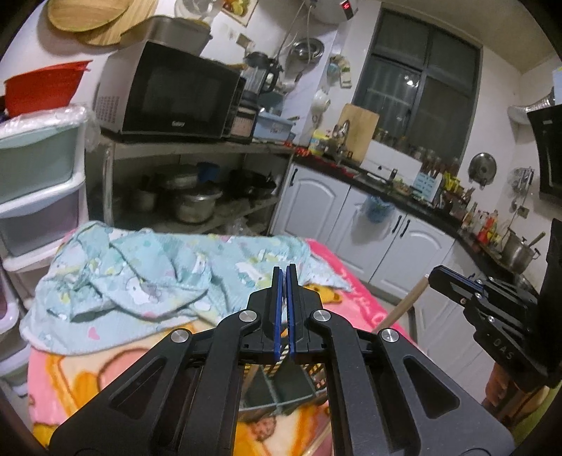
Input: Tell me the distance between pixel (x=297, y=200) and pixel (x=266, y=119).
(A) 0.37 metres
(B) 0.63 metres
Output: B
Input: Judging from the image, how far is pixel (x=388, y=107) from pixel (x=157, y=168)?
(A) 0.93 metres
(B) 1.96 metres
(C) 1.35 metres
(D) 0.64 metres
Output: B
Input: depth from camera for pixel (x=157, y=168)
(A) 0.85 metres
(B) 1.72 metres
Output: A
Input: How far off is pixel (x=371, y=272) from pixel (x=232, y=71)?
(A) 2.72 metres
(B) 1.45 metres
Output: B
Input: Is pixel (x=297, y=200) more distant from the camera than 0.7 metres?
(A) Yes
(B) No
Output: A
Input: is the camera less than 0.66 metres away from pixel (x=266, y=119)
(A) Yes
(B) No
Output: B
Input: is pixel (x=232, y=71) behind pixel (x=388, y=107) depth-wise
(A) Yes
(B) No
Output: B
